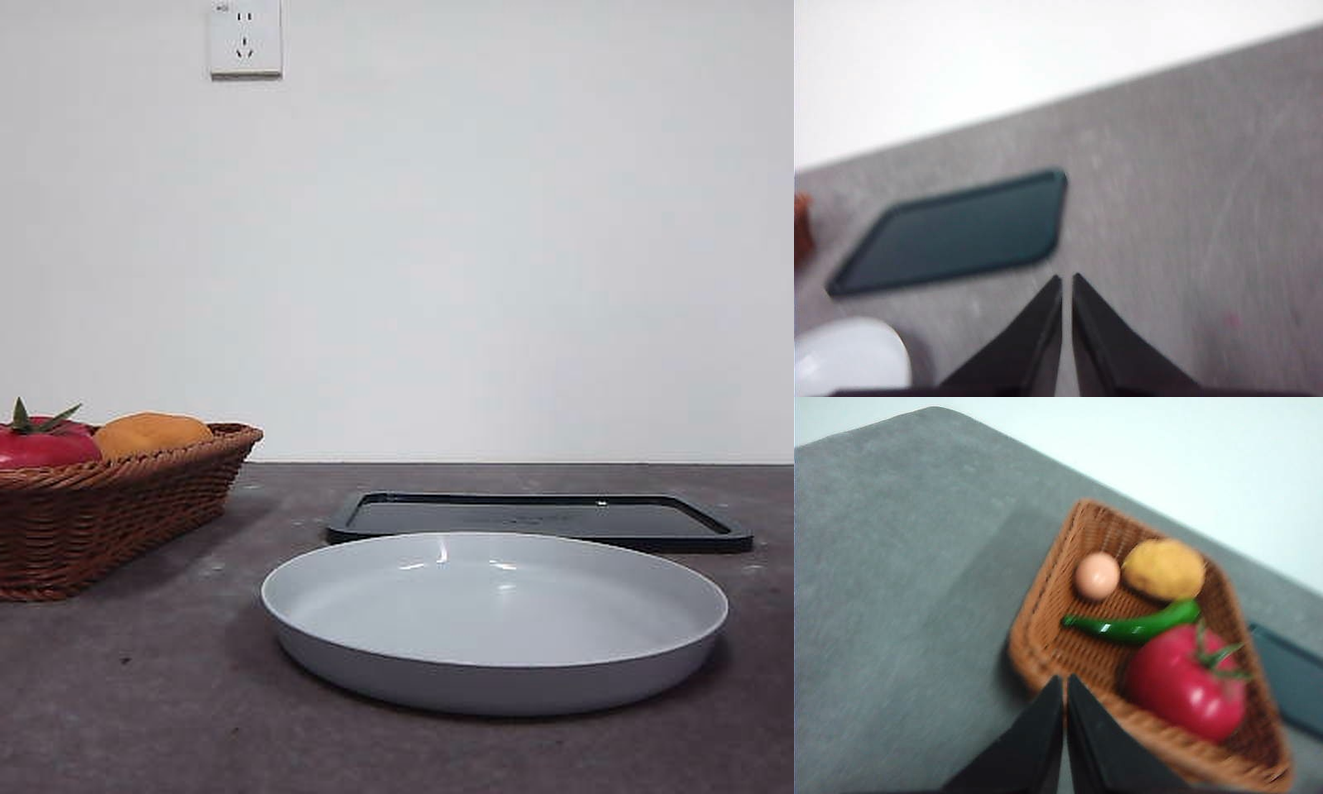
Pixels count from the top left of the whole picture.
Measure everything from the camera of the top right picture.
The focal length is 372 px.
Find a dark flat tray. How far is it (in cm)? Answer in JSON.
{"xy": [955, 232], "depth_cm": 42.5}
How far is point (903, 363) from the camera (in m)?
0.279
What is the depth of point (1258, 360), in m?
0.215
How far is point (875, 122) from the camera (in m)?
0.770
